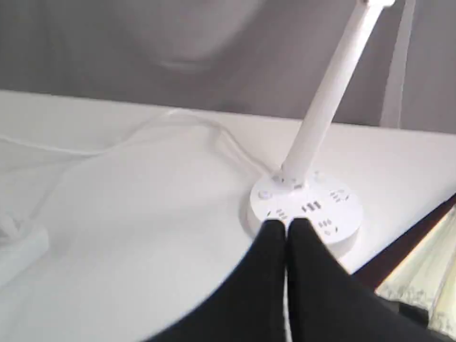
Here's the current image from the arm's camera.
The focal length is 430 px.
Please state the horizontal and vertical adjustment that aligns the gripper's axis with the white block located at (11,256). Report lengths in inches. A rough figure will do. Move 11 inches to the left and 7 inches down.
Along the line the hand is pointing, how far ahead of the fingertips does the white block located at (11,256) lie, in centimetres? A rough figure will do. 27 centimetres.
